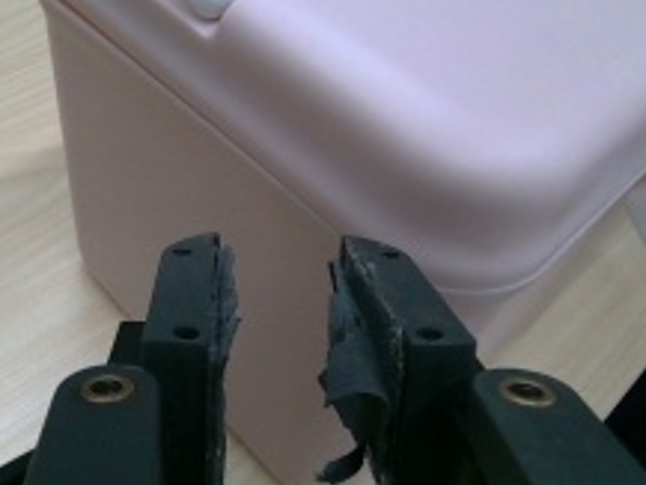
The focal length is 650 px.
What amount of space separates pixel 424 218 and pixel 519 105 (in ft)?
0.091

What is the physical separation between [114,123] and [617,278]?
248mm

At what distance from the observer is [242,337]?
0.612ft

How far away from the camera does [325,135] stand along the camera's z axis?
12.7 cm

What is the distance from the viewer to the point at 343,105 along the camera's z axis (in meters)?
0.123

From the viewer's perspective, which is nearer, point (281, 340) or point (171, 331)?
point (171, 331)

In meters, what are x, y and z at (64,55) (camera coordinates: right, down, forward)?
(-0.073, -0.053, 0.175)

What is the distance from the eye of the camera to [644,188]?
17.7 cm

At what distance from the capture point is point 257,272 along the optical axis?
0.163m

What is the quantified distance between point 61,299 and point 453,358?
0.683 feet

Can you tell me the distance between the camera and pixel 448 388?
0.076 meters

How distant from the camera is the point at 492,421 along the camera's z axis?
2.65 inches

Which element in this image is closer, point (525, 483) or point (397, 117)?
point (525, 483)

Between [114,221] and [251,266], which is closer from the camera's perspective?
[251,266]

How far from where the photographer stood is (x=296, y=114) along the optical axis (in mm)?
129

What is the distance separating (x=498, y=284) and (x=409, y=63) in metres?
0.045

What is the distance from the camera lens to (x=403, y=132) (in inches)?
4.72

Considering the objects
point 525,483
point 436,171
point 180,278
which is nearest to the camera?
point 525,483

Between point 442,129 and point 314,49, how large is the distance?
0.029 m

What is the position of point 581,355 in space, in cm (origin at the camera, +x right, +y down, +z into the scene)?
(10.6, 4.7, 28.6)

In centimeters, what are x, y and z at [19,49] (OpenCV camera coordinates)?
(-17.2, -11.0, 34.6)

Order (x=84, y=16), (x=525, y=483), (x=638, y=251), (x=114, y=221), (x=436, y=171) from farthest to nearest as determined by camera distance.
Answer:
(x=638, y=251) > (x=114, y=221) > (x=84, y=16) > (x=436, y=171) > (x=525, y=483)

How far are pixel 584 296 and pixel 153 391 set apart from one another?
0.910 ft
